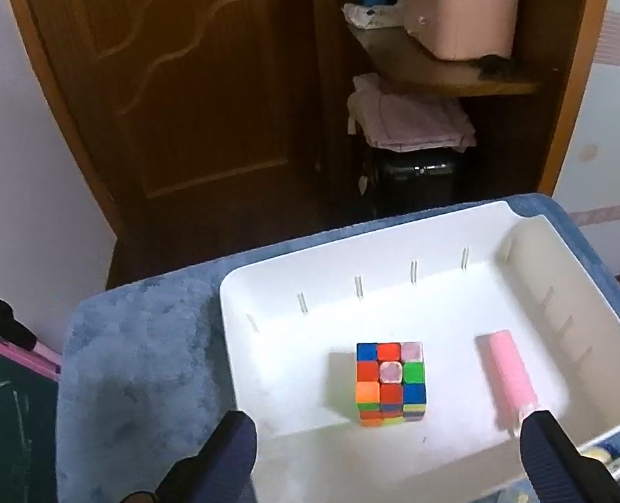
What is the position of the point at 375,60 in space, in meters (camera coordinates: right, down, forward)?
(0.117, -0.393, 0.782)

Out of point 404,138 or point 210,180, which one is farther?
point 210,180

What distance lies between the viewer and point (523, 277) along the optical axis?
15.87 inches

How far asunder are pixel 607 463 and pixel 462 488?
133 mm

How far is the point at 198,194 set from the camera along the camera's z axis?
1.46m

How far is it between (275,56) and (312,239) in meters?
0.87

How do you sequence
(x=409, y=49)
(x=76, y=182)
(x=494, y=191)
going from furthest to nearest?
(x=76, y=182), (x=494, y=191), (x=409, y=49)

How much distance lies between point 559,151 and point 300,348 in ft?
2.15

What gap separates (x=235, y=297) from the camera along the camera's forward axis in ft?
1.22

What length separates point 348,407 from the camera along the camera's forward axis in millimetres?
353

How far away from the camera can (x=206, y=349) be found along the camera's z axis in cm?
41.7

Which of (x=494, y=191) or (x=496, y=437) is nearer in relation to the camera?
(x=496, y=437)

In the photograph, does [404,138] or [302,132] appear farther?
[302,132]

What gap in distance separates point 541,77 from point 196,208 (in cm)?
120.2

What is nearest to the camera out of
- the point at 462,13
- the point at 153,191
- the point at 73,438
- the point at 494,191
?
the point at 73,438

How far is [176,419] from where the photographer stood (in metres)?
0.37

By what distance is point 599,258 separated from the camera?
0.42 metres

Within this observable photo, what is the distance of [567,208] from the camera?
861mm

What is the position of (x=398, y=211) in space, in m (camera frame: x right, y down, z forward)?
(0.238, -0.111, 1.115)

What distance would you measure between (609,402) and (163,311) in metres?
0.47

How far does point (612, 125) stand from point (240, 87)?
101.4 centimetres

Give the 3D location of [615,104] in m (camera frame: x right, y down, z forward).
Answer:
(0.597, -0.330, 0.647)

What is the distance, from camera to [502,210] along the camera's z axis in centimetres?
38.4
